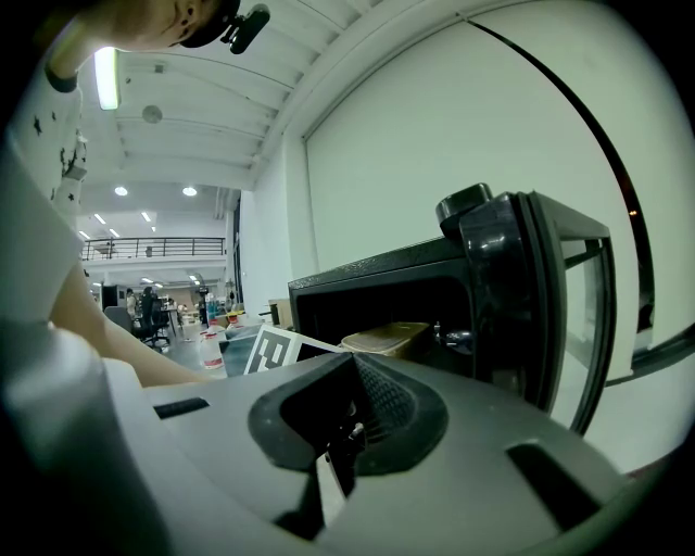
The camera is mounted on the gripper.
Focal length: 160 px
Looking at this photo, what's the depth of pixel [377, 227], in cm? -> Maybe 85.6 cm.
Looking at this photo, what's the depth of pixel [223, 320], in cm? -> Maybe 238.4 cm.
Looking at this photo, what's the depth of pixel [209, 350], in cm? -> Maybe 133.7 cm.
